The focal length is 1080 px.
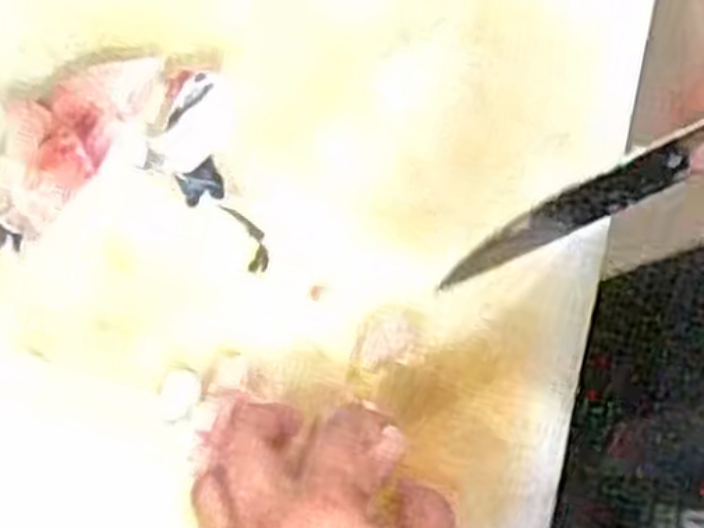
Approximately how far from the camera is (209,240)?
21.23 inches

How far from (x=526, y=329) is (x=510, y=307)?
0.013 metres

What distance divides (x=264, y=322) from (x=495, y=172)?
14.2cm

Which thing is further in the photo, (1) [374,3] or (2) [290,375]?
(1) [374,3]

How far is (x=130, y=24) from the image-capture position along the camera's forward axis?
561mm

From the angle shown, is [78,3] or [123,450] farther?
[78,3]

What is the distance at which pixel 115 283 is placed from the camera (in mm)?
532

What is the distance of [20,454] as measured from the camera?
1.608ft

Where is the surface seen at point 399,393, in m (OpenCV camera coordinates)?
(0.023, 0.063, 0.522)

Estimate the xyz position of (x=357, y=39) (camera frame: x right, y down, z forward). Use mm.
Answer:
(3, -119, 571)

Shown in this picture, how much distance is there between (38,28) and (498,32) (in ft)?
0.801

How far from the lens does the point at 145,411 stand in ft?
1.655

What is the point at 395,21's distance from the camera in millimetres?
577

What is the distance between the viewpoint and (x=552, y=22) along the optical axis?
580mm

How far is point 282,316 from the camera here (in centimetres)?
53.1

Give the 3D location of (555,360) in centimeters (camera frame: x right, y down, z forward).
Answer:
(10.0, 4.7, 53.3)

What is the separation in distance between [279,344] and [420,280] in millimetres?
77

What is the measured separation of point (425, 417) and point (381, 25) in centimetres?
20.9

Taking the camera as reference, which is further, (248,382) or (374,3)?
(374,3)

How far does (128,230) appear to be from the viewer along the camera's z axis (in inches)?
21.28

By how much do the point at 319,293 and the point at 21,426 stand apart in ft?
0.513
